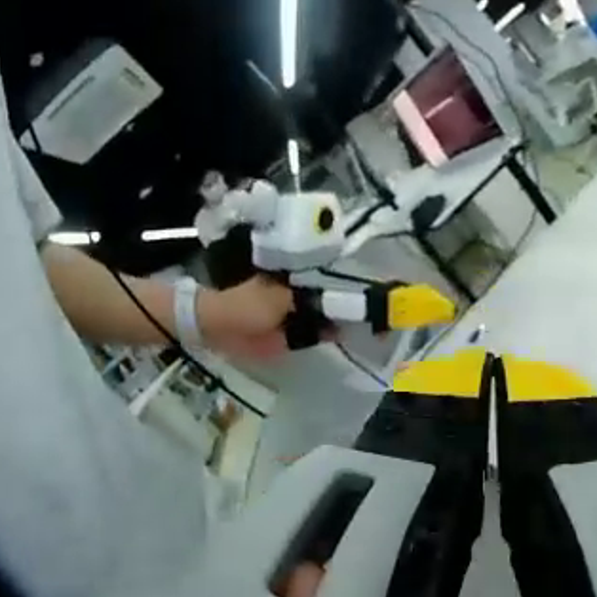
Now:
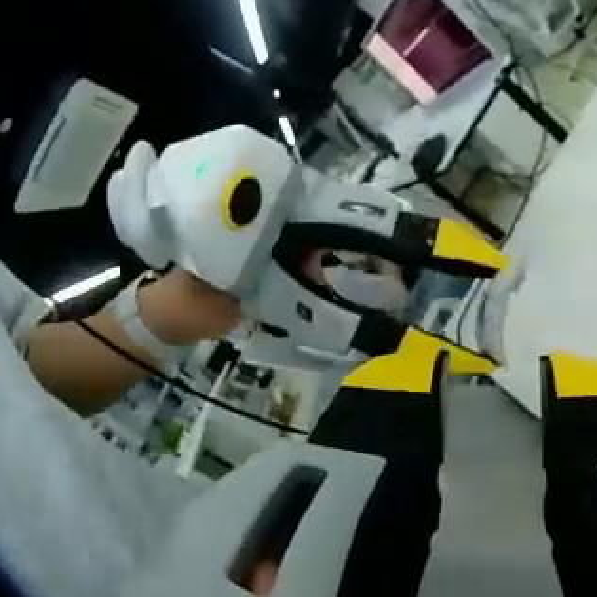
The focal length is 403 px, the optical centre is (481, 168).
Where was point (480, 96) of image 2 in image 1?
[484, 168]
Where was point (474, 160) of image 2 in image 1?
[468, 230]
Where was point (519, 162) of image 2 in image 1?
[507, 236]
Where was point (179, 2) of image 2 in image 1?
[226, 6]
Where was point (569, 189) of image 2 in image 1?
[545, 265]
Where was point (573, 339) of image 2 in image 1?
hidden
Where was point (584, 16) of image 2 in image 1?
out of view
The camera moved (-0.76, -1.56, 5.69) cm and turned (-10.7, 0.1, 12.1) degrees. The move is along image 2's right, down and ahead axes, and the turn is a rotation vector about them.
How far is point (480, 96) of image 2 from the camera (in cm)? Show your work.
In image 1: (484, 168)
Lens distortion: small
Corrected for the turn = (484, 168) rotated by (10.7, -0.1, -12.1) degrees = (475, 92)
Disparity in x = 475 - 480 = -5 px, too small to triangulate
Depth by eye ≈ 69.5 cm
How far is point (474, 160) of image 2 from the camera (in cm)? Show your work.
In image 1: (468, 230)
Lens distortion: small
Corrected for the turn = (468, 230) rotated by (10.7, -0.1, -12.1) degrees = (473, 156)
Disparity in y = 156 - 160 = -4 px, too small to triangulate
Depth by eye ≈ 230.6 cm
